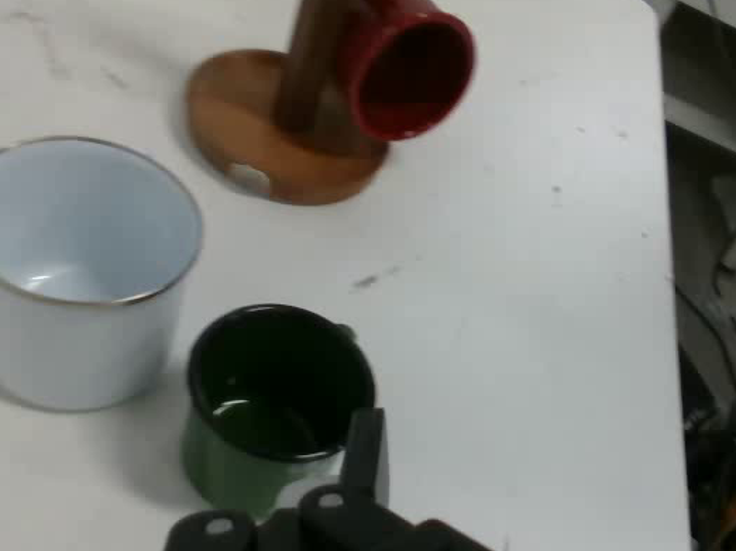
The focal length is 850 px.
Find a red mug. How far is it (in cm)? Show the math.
Position in the image: (406, 52)
Edge pixels: (337, 65), (473, 65)
Apparent size = 473 - 337 = 136 px
Real size ≈ 9.4 cm
Distance from the camera = focal length * real size / apparent size = 850 * 9.4 / 136 = 58.8 cm
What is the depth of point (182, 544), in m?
0.128
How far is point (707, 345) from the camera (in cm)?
143.7
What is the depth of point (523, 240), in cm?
66.2
